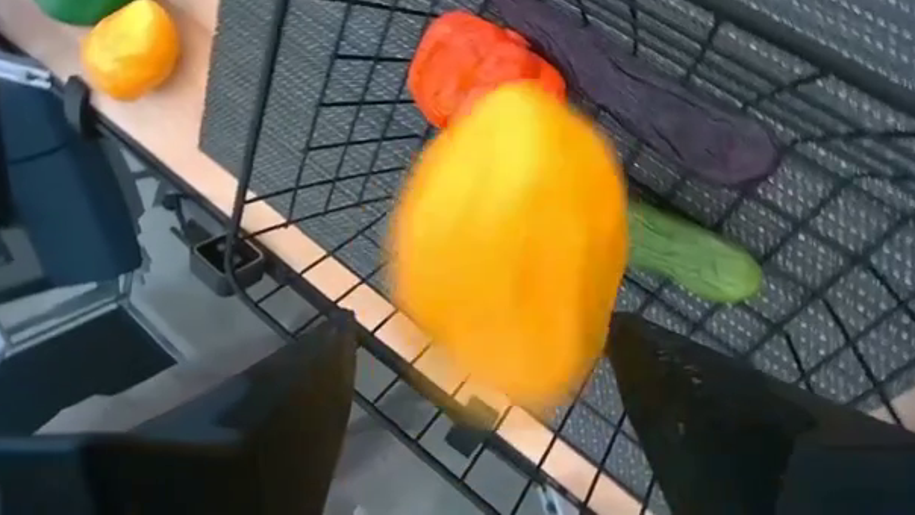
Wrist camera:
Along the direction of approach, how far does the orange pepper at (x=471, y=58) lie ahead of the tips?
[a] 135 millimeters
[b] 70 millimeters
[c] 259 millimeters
a
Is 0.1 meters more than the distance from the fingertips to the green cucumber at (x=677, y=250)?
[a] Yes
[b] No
b
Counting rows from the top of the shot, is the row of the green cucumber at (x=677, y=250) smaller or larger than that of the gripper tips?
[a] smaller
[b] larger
a
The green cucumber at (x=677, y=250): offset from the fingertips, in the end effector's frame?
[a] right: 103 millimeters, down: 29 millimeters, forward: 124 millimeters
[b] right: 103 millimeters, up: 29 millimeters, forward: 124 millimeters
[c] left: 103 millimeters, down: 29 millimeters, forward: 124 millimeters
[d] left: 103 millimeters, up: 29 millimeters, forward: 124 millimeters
a
